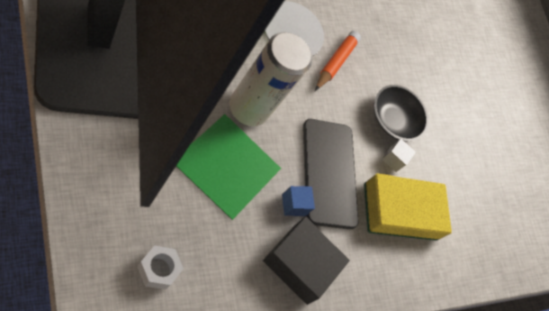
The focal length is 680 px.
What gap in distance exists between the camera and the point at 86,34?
782 mm

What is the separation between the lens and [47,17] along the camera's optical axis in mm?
771

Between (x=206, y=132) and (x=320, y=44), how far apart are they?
22.4 cm

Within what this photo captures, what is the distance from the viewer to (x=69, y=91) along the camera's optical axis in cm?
74.5

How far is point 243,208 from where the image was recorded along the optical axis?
776 mm

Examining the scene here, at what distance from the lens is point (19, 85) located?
140.5 centimetres

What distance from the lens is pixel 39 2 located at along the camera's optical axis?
0.775 m

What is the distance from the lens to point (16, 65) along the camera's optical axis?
4.659 ft

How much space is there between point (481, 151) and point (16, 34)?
1003 mm

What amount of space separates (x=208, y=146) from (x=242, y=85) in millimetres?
82

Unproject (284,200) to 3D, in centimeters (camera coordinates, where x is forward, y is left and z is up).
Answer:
(79.6, -1.2, -5.3)

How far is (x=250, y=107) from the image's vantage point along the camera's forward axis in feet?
2.583

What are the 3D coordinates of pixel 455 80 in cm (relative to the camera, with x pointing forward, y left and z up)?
(99.6, -26.8, 11.0)

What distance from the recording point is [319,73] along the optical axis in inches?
35.54

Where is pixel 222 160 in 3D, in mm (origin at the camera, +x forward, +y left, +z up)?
(791, 60, -6)
